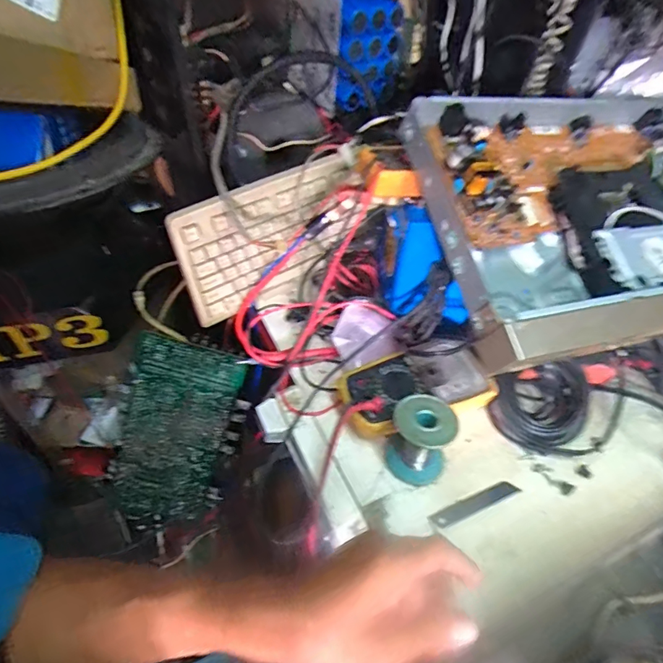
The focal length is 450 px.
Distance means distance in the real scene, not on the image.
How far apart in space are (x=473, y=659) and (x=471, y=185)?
40.0 cm

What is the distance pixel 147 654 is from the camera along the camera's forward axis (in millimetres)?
326

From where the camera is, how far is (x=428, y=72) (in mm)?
764

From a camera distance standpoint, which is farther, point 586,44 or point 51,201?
point 586,44

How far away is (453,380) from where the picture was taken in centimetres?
49.0

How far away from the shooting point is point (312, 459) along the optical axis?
1.528ft

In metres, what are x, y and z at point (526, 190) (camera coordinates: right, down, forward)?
(0.200, -0.145, 0.463)

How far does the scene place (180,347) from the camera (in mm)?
650

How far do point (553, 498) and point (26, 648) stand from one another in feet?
1.529

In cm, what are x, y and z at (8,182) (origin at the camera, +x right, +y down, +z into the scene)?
(-28.3, -13.0, 39.4)

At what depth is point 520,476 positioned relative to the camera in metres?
0.463

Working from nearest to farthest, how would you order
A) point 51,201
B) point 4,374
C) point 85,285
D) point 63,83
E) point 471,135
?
point 51,201 → point 471,135 → point 63,83 → point 85,285 → point 4,374

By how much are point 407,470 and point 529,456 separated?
0.445ft

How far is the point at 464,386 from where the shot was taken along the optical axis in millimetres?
486

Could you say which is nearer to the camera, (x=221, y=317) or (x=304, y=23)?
(x=221, y=317)

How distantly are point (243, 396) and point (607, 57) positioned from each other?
0.674 meters

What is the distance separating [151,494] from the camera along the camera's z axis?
2.522ft

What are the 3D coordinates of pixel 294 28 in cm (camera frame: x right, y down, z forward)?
(-5.6, -45.2, 67.1)

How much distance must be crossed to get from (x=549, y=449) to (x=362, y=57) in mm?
593

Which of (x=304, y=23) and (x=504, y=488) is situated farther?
(x=304, y=23)

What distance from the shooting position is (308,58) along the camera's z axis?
0.664 meters

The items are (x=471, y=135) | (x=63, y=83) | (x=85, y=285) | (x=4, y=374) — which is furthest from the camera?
(x=4, y=374)

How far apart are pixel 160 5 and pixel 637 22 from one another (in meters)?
0.596
